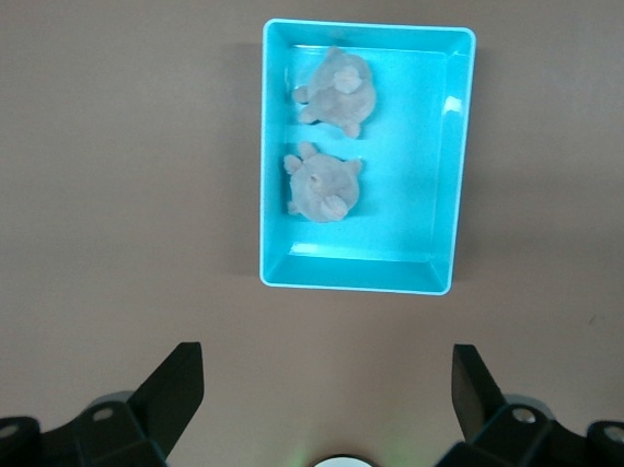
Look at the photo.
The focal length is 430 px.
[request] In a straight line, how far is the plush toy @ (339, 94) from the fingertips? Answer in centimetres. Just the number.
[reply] 39.7
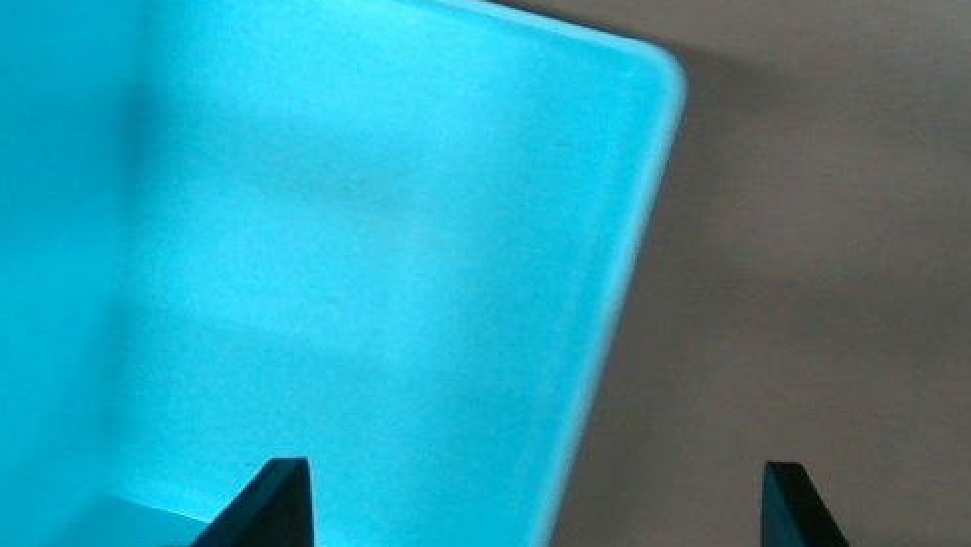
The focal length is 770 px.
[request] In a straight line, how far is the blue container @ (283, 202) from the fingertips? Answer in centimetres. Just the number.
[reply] 24.1
